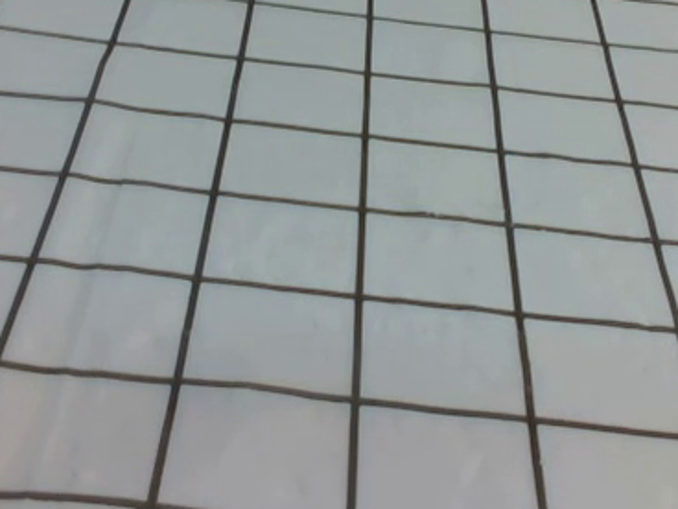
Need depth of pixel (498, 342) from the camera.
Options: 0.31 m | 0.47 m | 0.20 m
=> 0.31 m
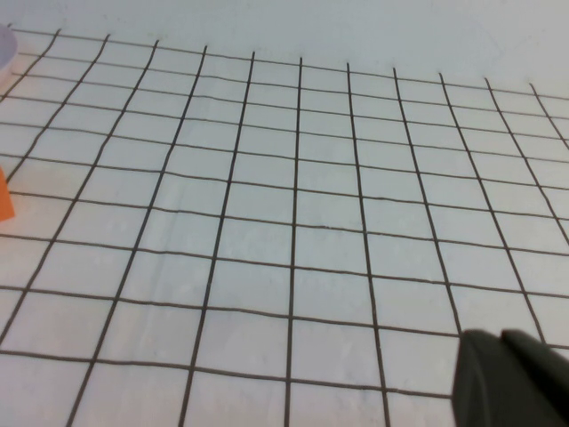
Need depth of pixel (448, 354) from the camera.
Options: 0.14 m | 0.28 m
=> 0.28 m
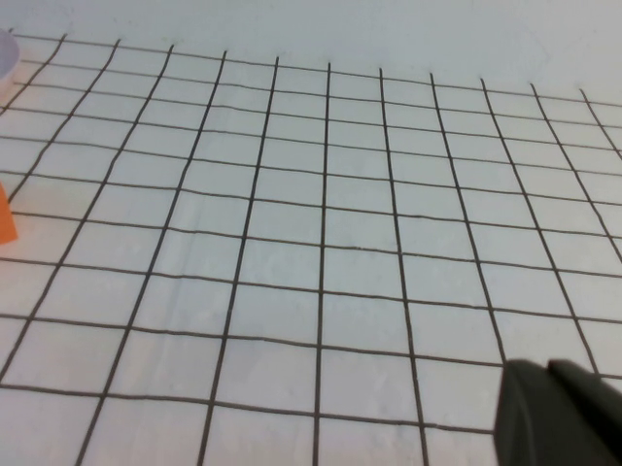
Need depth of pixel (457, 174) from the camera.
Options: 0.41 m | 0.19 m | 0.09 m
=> 0.41 m
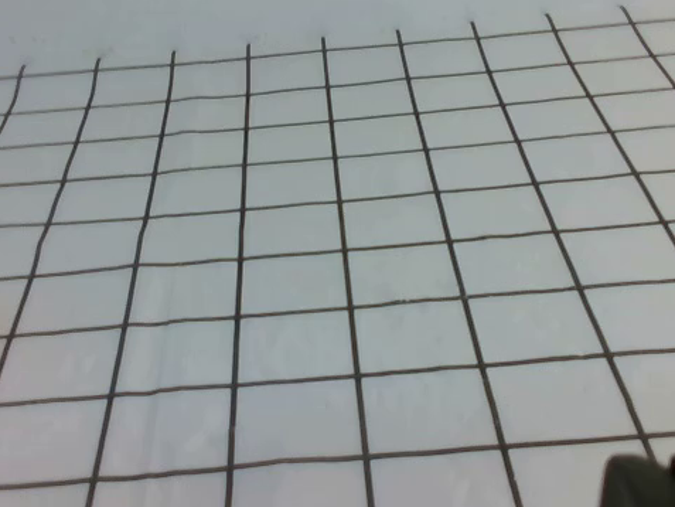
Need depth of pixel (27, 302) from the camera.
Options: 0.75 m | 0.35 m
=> 0.35 m
